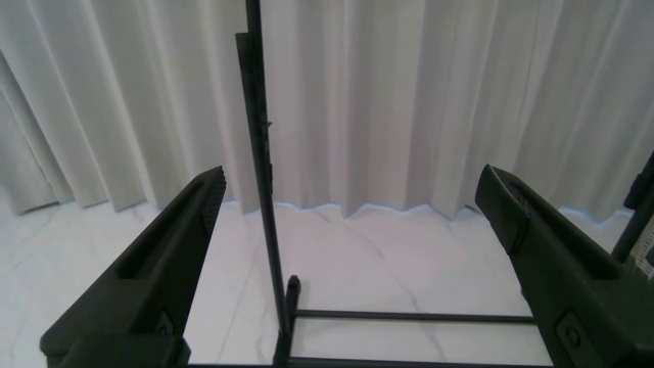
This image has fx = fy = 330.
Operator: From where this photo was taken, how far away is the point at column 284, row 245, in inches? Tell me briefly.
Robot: Roughly 46.9 inches from the viewpoint.
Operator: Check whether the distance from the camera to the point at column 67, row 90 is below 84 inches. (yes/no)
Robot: Yes.
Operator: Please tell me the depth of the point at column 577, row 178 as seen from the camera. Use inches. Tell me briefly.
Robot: 50.7 inches or so.
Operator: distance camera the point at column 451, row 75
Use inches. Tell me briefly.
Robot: About 44.2 inches from the camera.
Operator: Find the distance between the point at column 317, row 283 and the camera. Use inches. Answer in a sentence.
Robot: The point at column 317, row 283 sits about 41.2 inches away.
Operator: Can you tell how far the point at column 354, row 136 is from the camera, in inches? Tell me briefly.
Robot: Somewhere near 48.3 inches.
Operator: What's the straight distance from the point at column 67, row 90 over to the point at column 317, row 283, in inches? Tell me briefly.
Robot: Estimated: 43.4 inches.
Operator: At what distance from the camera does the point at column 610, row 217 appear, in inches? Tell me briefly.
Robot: About 52.2 inches.
